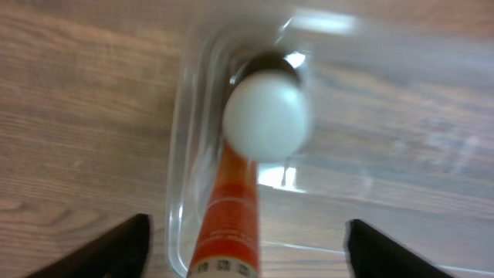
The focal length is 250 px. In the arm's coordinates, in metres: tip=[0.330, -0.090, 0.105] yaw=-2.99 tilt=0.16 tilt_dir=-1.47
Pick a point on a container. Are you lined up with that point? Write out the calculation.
Container: at (391, 167)
Going straight down, the gripper lands at: (246, 139)
Error right in the image: about 0.126 m
Error up in the image: about -0.022 m
Image right, in the arm's axes = (cos(yaw), sin(yaw)) = (cos(-2.99), sin(-2.99)) = (-0.989, -0.151)
Image up, in the arm's axes = (-sin(yaw), cos(yaw)) = (0.151, -0.989)
Move = error right * image right + error up * image up = 0.126 * (-0.989, -0.151) + (-0.022) * (0.151, -0.989) = (-0.128, 0.003) m
Goal = tip + move = (0.330, -0.090) + (-0.128, 0.003) = (0.202, -0.087) m
Length of the move = sqrt((-0.128)^2 + 0.003^2) = 0.128 m
Lined up (within 0.02 m)? 0.128 >= 0.02, so no
